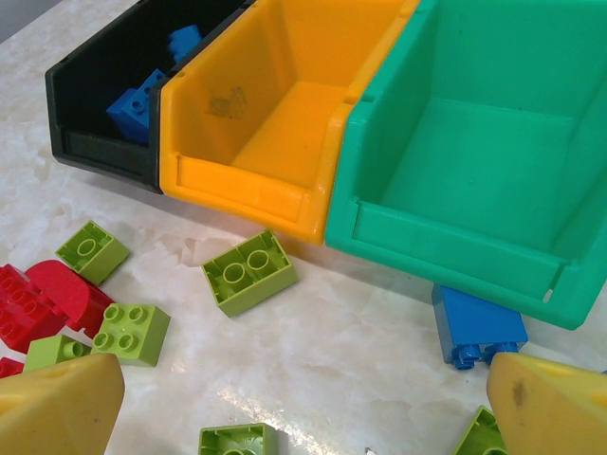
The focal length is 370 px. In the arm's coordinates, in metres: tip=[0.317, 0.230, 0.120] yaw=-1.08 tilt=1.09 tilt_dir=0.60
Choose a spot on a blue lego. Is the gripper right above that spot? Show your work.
Blue lego: at (474, 327)
Where the gripper would land: (349, 433)
Error right in the image ≈ 0.062 m
Error up in the image ≈ 0.037 m
Image right, in the arm's axes = (cos(yaw), sin(yaw)) = (cos(-1.08), sin(-1.08)) = (0.471, -0.882)
Image up, in the arm's axes = (-sin(yaw), cos(yaw)) = (0.882, 0.471)
Move = error right × image right + error up × image up = 0.062 × (0.471, -0.882) + 0.037 × (0.882, 0.471) = (0.062, -0.037) m
New position = tip + move = (0.317, 0.230) + (0.062, -0.037) = (0.379, 0.193) m
Length of the move = √(0.062² + (-0.037)²) = 0.072 m
Lined up (within 0.02 m)? 0.072 ≥ 0.02, so no
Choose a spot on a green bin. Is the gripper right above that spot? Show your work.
Green bin: at (455, 238)
Where the gripper would land: (349, 433)
Error right in the image ≈ 0.059 m
Error up in the image ≈ 0.073 m
Image right, in the arm's axes = (cos(yaw), sin(yaw)) = (cos(-1.08), sin(-1.08)) = (0.471, -0.882)
Image up, in the arm's axes = (-sin(yaw), cos(yaw)) = (0.882, 0.471)
Move = error right × image right + error up × image up = 0.059 × (0.471, -0.882) + 0.073 × (0.882, 0.471) = (0.092, -0.018) m
New position = tip + move = (0.317, 0.230) + (0.092, -0.018) = (0.409, 0.212) m
Length of the move = √(0.092² + (-0.018)²) = 0.094 m
Lined up (within 0.02 m)? 0.094 ≥ 0.02, so no
